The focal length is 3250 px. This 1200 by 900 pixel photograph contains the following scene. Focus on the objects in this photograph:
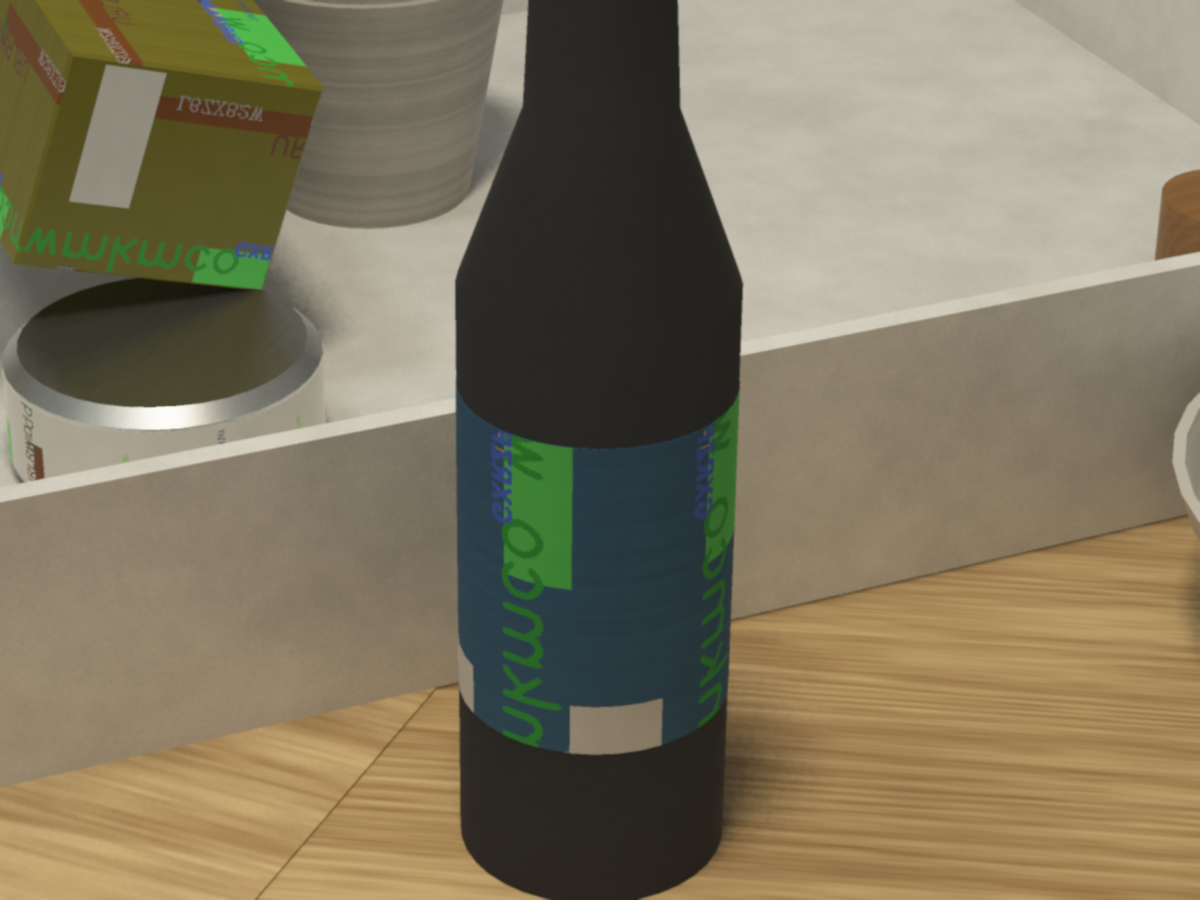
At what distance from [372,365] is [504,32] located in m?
0.26

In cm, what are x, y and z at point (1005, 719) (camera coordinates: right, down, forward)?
(9.8, 6.5, 78.3)

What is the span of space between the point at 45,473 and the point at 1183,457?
29.3 cm

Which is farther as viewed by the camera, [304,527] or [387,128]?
[387,128]

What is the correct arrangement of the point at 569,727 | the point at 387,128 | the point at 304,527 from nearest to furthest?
1. the point at 569,727
2. the point at 304,527
3. the point at 387,128

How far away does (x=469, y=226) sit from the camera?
1.01 meters

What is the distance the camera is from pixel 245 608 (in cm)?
75.7

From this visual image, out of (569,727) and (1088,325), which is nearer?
(569,727)

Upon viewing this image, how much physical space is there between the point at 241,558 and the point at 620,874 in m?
0.12

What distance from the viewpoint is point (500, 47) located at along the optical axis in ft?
3.74

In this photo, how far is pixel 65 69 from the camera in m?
0.84

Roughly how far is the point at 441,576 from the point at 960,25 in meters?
0.46

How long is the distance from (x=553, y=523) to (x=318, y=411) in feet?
0.69

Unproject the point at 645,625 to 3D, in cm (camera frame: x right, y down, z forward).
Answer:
(1.0, 3.7, 68.4)

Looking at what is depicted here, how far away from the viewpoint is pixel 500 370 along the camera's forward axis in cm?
66.1

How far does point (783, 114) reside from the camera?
109.1 cm

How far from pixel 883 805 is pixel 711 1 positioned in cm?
49.5

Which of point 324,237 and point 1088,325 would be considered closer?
point 1088,325

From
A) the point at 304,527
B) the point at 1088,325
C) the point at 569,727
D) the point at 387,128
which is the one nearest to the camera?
the point at 569,727

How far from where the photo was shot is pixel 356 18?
96.2 centimetres

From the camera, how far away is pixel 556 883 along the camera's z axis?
2.347 ft

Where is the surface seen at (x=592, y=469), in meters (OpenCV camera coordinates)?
(-0.002, 0.004, 0.663)

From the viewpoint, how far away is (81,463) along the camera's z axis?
0.84 metres
